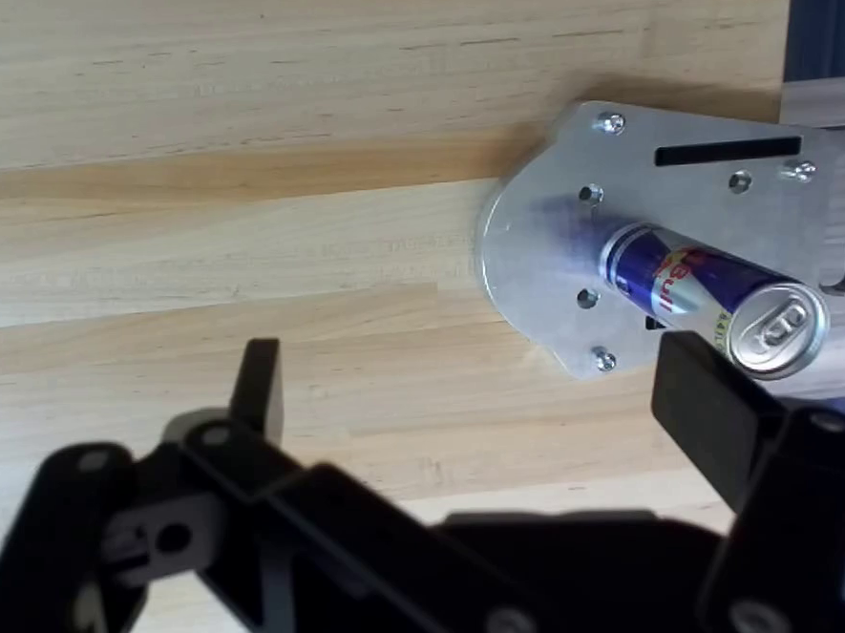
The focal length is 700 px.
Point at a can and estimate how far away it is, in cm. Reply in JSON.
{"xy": [718, 297], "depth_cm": 34.7}
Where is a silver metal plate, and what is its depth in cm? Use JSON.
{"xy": [544, 228], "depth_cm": 45.0}
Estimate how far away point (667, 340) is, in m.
0.155
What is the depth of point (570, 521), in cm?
9.8
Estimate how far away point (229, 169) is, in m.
0.440
